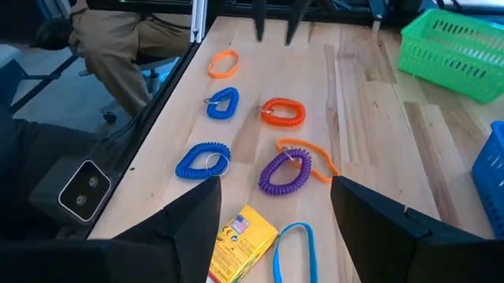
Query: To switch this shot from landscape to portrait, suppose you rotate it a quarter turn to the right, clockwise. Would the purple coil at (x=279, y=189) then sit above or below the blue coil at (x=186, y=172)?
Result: Below.
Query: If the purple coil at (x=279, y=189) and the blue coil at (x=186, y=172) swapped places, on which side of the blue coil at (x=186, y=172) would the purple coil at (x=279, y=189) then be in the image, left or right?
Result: Left.
